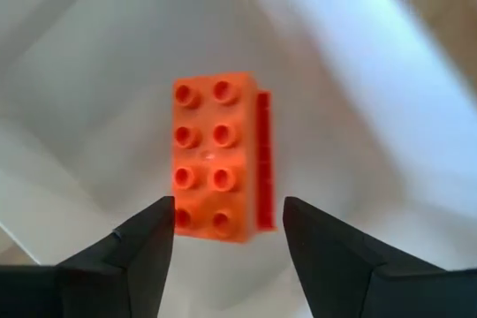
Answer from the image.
Q1. With the camera held level facing south, which way from centre lies the translucent white bin at column 51, row 71, east or west?
A1. east

Q2. Would turning the camera left swing it toward or away from the translucent white bin at column 51, row 71?
A2. toward

